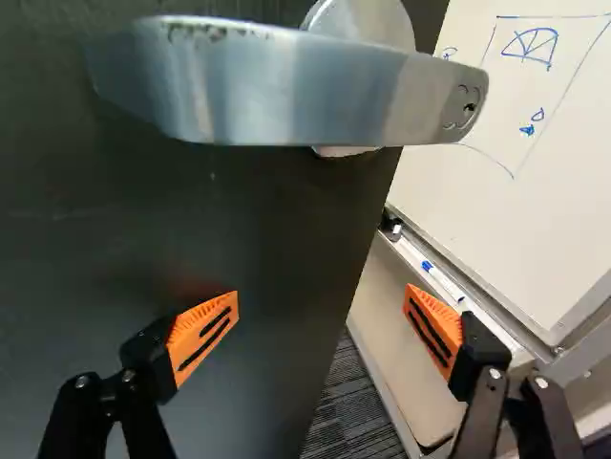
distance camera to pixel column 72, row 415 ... 82 millimeters
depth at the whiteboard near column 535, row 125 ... 358 millimeters
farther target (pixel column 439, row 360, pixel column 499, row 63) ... pixel column 499, row 63
